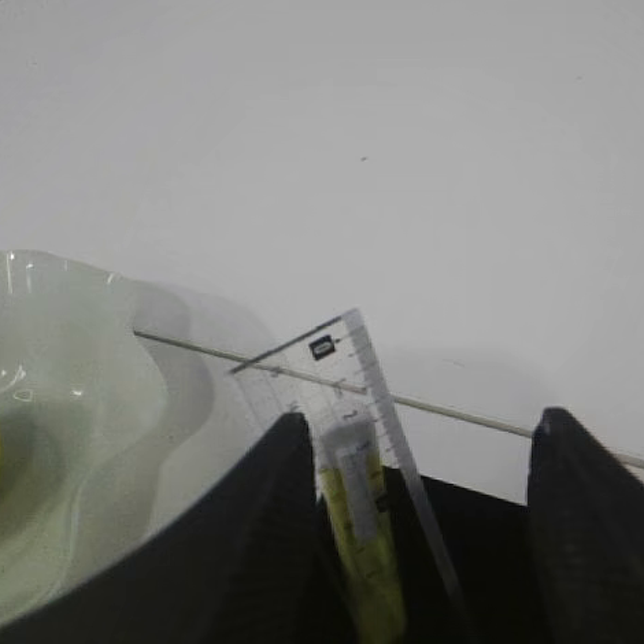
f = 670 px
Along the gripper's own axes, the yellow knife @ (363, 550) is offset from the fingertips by 13 millimetres left, 59 millimetres down and 31 millimetres forward.
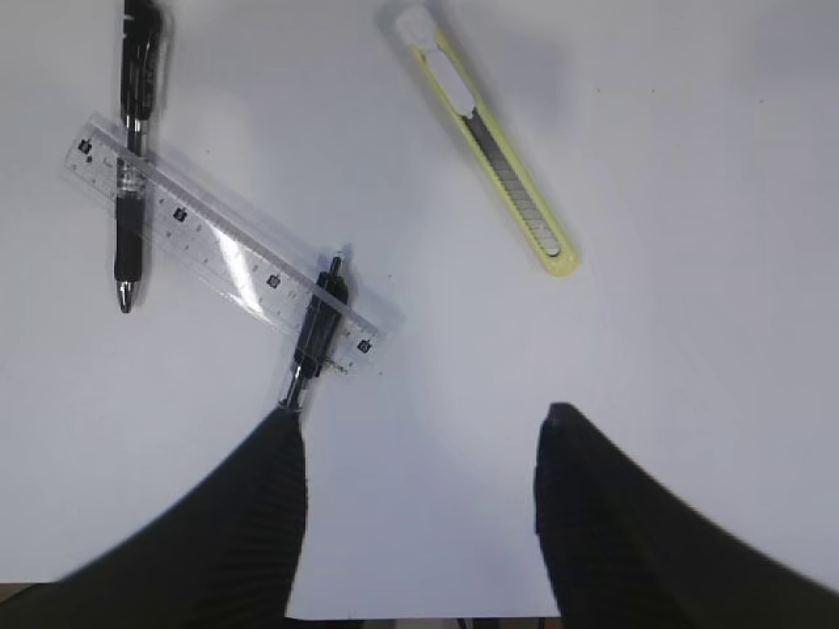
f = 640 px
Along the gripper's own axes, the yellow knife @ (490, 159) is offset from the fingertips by 35 millimetres right, 11 millimetres up and 170 millimetres forward.
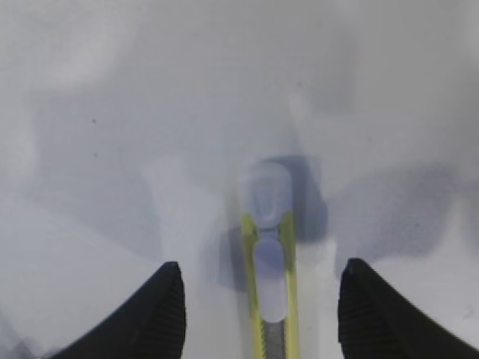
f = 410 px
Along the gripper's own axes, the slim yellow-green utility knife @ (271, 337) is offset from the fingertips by 4 millimetres right, 25 millimetres down and 0 millimetres back.
